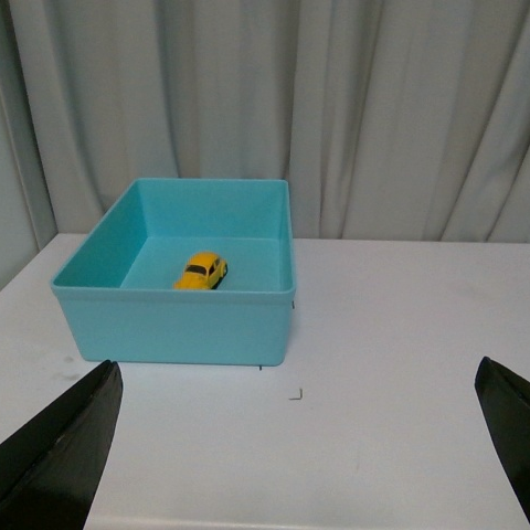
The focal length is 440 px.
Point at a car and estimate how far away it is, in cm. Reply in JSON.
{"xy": [204, 271], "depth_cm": 55.9}
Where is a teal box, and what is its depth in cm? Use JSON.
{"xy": [154, 210], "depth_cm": 66.0}
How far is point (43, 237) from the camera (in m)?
0.679
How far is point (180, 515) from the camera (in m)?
0.330
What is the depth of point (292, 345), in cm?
50.0
